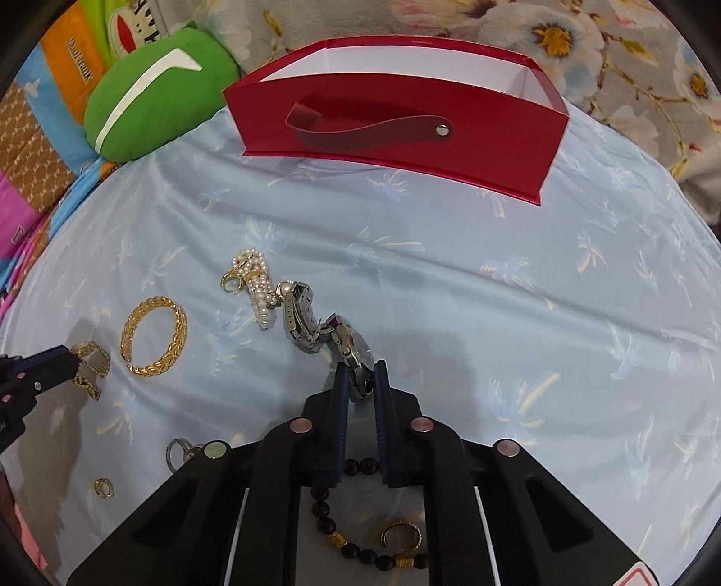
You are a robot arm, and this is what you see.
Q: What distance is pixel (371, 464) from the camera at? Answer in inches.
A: 4.1
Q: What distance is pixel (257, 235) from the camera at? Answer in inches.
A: 7.4
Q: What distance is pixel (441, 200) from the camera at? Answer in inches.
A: 8.1
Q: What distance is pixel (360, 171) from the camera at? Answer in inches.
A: 9.2
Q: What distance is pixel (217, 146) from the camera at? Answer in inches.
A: 12.0
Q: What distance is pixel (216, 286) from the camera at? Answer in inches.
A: 6.6
